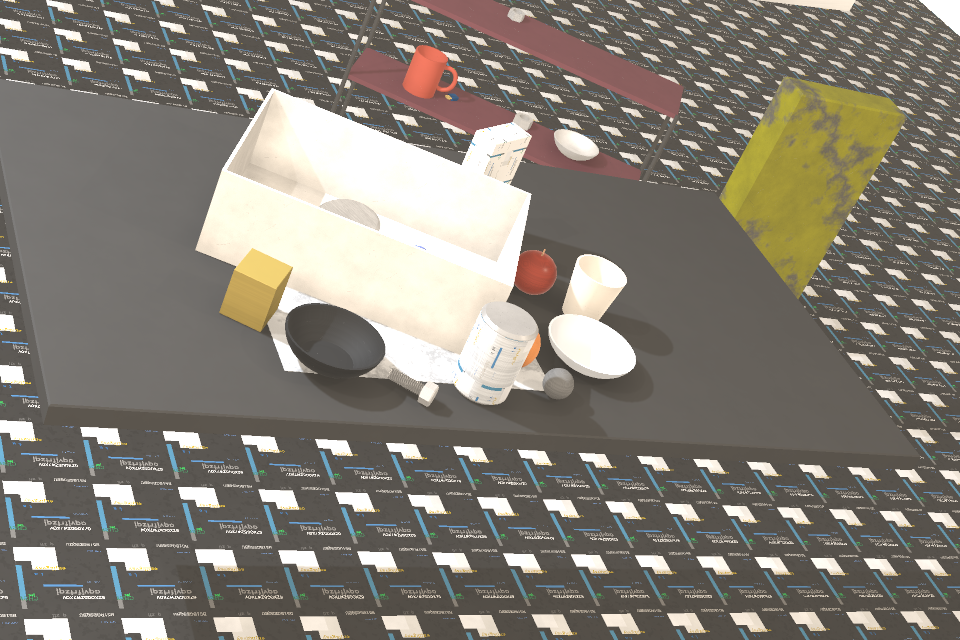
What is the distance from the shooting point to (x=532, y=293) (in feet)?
6.86

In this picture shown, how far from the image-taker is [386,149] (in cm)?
207.0

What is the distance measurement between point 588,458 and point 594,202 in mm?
1006

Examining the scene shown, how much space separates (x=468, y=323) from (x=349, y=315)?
0.16 metres

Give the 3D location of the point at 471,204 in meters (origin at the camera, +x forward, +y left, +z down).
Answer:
(2.098, 0.012, -0.160)

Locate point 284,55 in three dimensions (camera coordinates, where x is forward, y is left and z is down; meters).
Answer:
(4.331, 0.558, -0.755)

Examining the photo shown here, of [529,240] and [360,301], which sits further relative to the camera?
[529,240]

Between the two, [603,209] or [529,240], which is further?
[603,209]

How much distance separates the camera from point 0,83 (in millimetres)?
2033

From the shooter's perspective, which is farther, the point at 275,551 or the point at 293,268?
the point at 275,551

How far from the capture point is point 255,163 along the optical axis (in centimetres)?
210.4

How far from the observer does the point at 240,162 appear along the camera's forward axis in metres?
1.97

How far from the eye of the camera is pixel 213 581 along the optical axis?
101.97 inches

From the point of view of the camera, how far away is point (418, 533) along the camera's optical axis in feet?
9.47

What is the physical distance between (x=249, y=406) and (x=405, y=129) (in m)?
2.64

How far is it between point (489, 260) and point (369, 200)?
7.40 inches

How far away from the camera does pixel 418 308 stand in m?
1.89
